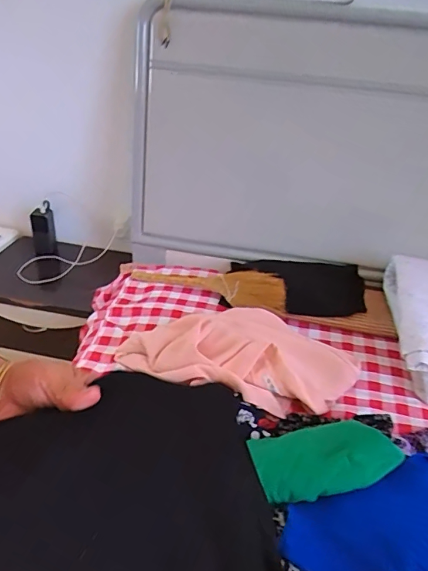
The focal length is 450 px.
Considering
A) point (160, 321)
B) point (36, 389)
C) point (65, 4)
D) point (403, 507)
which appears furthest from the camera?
point (65, 4)

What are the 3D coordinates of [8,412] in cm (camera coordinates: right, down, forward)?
(-15.9, 9.8, 34.8)

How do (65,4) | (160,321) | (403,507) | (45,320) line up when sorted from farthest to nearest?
(65,4) → (45,320) → (160,321) → (403,507)

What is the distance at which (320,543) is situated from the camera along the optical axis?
526mm

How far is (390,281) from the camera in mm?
1054

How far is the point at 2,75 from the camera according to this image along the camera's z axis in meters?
1.359

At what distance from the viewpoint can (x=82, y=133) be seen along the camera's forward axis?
4.175 ft

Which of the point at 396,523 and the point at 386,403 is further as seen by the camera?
the point at 386,403

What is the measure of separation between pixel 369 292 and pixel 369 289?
0.51 inches

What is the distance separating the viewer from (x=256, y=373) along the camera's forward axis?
33.11 inches

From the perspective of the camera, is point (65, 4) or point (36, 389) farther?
point (65, 4)

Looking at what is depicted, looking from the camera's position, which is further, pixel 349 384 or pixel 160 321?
pixel 160 321

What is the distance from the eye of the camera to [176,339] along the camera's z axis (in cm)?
91.6

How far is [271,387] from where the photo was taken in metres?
0.835

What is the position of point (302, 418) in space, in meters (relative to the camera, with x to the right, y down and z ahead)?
(0.158, 0.237, 0.804)

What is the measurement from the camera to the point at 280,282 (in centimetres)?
102.3

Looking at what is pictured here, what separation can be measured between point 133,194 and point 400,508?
97.5 centimetres

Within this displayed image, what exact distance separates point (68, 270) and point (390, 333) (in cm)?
85.4

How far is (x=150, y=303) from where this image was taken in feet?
3.473

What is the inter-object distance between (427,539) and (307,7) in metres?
0.960

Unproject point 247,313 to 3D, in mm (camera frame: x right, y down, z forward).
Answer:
(70, 60, 954)

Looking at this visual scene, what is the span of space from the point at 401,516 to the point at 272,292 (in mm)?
559

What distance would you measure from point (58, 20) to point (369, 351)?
1.215 meters
